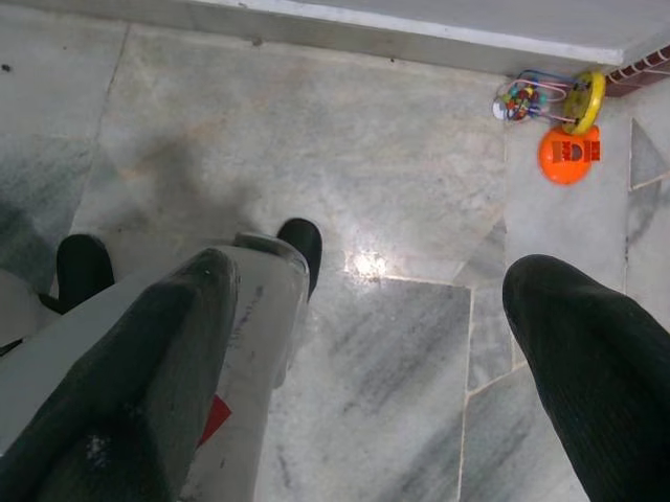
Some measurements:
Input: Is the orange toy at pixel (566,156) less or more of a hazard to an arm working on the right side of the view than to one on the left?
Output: More
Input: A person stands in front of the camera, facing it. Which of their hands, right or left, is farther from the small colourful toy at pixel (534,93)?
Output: Right
